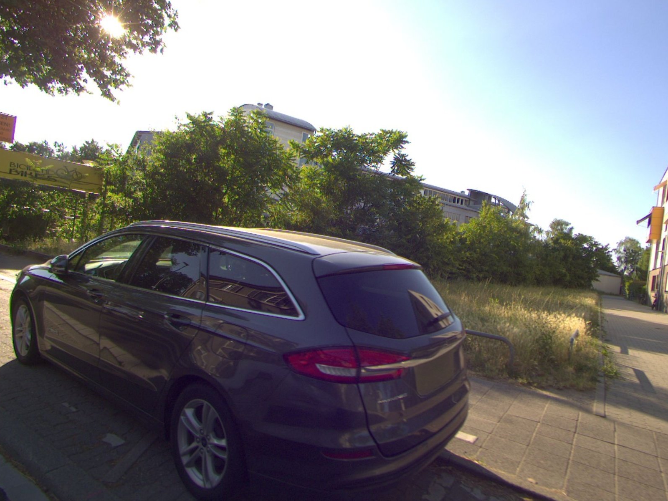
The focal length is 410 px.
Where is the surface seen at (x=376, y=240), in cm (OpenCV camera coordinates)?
(301, -68, 2886)

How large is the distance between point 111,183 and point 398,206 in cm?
1612

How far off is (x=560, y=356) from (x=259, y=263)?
5.36 m

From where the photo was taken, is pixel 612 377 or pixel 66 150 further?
pixel 66 150

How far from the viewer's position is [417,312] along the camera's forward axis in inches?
95.3

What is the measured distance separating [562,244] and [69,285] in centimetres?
6371

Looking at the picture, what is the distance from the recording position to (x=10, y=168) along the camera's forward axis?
54.8ft

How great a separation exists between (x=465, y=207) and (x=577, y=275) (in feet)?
70.3

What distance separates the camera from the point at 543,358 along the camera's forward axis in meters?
5.72

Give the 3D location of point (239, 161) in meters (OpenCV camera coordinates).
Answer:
(-4.72, -4.28, 21.01)

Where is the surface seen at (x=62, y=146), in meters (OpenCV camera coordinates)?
(-38.31, -14.17, 61.07)

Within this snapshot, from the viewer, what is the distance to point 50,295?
11.7 feet

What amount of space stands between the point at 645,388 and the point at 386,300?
521 centimetres

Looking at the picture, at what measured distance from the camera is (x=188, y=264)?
2.67 m

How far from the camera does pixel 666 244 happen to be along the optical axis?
107 ft

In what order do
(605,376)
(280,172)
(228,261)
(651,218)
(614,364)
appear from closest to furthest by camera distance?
(228,261) → (605,376) → (614,364) → (280,172) → (651,218)

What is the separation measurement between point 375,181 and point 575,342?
65.0 feet

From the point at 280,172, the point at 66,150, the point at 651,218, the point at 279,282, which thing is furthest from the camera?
the point at 66,150

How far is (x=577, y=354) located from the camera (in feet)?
20.0

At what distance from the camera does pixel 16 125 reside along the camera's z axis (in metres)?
16.8

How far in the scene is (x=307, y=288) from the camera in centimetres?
219

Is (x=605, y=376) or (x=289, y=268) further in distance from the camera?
(x=605, y=376)

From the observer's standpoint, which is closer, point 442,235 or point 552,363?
point 552,363
